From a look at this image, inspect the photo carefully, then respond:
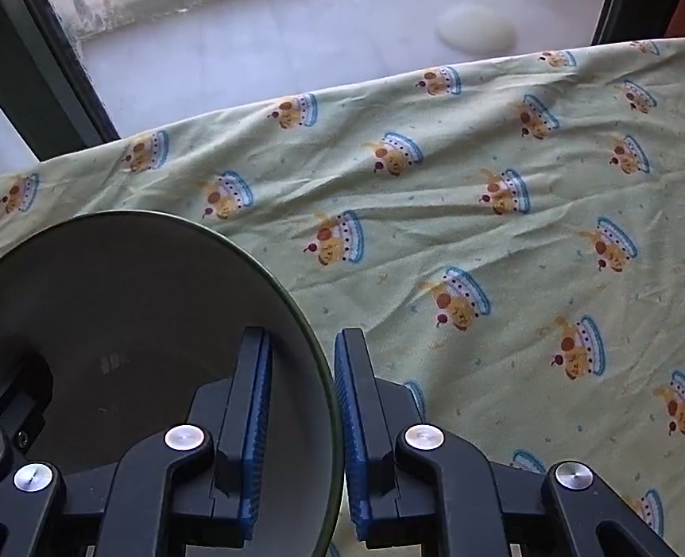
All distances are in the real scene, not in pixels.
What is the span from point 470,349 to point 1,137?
5.618 feet

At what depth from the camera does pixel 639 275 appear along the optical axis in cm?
27.7

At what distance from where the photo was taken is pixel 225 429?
0.08 metres

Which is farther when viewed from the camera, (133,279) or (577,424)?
(577,424)

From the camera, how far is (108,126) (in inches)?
21.45

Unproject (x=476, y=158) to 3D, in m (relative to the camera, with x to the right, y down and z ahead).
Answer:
(0.093, -0.080, 0.321)

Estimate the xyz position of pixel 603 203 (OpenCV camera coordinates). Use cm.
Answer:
(18.2, -4.7, 30.2)

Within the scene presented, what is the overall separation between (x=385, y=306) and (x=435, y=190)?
0.09m

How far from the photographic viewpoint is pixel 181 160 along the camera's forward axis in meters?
0.33

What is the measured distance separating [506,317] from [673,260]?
13.6 centimetres

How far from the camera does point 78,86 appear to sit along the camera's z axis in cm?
46.6

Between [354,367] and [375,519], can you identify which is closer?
[375,519]

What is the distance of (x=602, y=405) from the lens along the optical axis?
0.805ft

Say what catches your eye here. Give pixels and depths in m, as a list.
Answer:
- wrinkled pale yellow cloth (582, 248): 0.289 m

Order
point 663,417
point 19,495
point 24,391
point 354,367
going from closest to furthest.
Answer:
point 19,495 → point 354,367 → point 24,391 → point 663,417

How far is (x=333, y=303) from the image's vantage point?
0.921 feet

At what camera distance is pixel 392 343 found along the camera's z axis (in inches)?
10.56

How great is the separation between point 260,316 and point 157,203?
22.6cm
